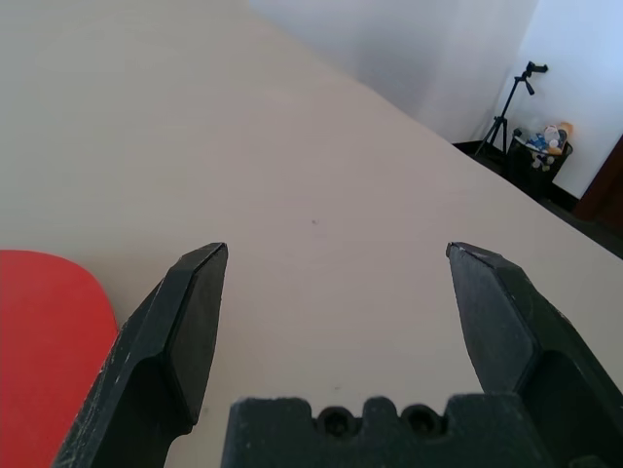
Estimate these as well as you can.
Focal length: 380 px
**Question:** Is distance camera to the surface at (541, 355) smaller than 5 cm?
**Answer:** no

**Question:** Find the depth of the surface at (166, 314). In cm, please. Digits only.
**Answer:** 8.2

**Question:** what depth is the surface at (96, 427) at
In cm, please. Digits only.
**Answer:** 6.0

**Question:** Give the 3D distance separating the surface at (541, 355) and the surface at (96, 427). In cm, please. Digits only.
**Answer:** 8.1

**Question:** What distance is the surface at (98, 421) from the camera at (cm)? Digits only.
**Answer:** 6.1

**Question:** Estimate the distance that separates the surface at (166, 314) and the surface at (112, 374). In cm, please. Digits only.
**Answer:** 1.6

**Question:** Say the depth of the surface at (420, 424). In cm, please. Digits only.
**Answer:** 6.1

